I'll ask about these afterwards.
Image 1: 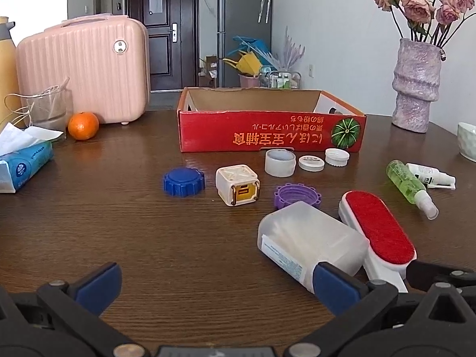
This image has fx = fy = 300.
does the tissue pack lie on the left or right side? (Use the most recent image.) left
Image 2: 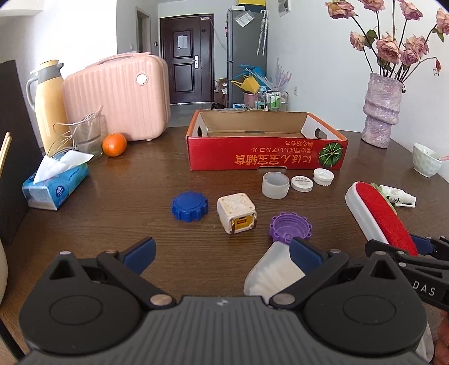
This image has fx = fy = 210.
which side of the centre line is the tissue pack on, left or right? left
